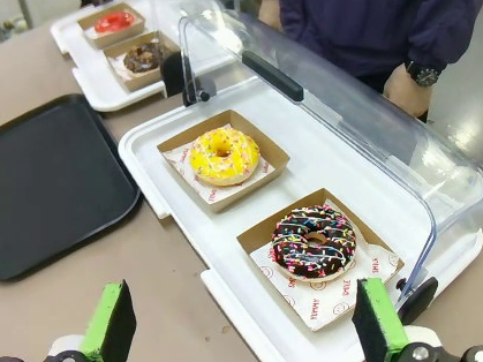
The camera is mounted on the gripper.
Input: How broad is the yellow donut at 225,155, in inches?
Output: 3.7 in
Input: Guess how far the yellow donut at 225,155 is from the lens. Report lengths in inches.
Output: 22.3 in
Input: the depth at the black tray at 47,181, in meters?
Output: 0.572 m
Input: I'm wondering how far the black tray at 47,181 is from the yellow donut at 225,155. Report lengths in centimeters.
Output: 28.1 cm
